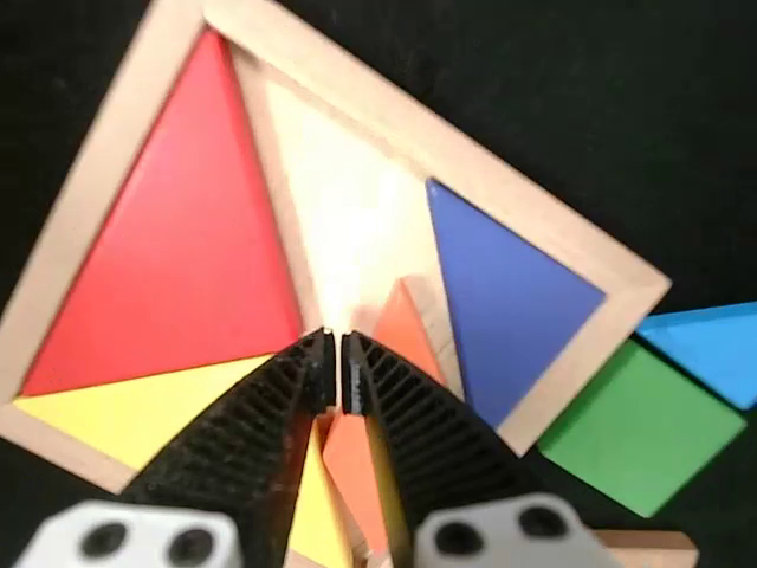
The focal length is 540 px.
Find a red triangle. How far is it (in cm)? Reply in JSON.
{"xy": [179, 262], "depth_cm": 12.4}
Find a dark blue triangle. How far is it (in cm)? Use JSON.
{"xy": [503, 297], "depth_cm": 12.6}
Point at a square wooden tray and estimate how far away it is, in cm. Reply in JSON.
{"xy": [538, 213], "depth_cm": 11.9}
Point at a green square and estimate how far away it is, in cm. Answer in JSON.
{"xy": [633, 427], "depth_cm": 13.6}
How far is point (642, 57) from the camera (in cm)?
11.4
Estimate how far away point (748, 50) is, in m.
0.113
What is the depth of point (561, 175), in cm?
12.1
